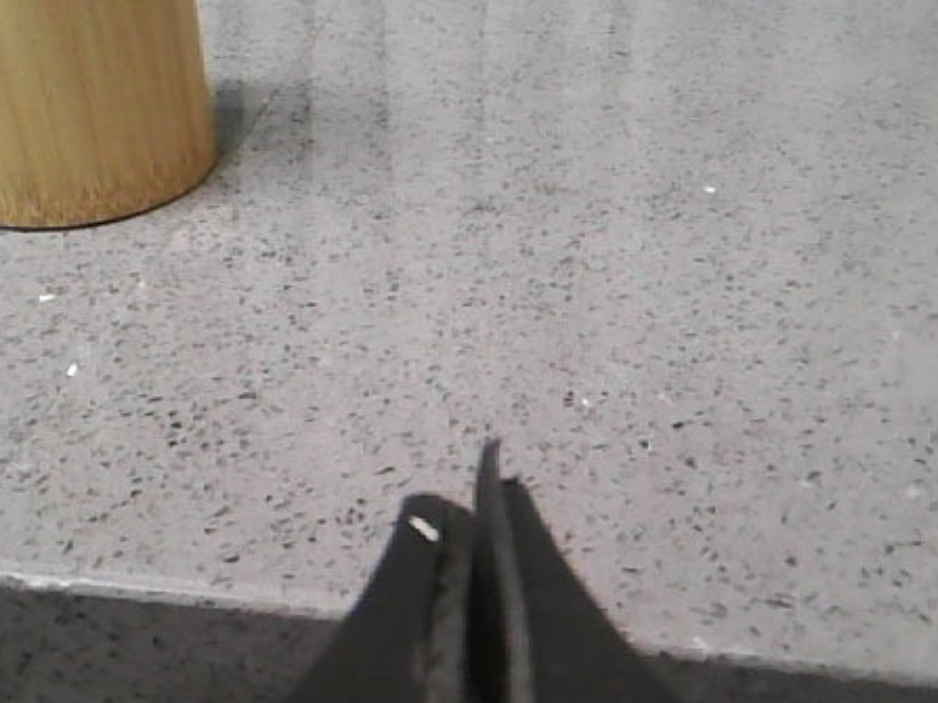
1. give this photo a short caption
gripper over a speckled grey countertop
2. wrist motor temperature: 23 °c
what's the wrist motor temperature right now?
the wrist motor is at 23 °c.
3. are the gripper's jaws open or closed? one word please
closed
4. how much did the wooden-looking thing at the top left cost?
i can't tell its price from a photo.
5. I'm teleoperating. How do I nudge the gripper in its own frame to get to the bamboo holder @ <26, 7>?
To get to the bamboo holder @ <26, 7>: 10.8 cm left, 4.5 cm up and 16.5 cm forward.
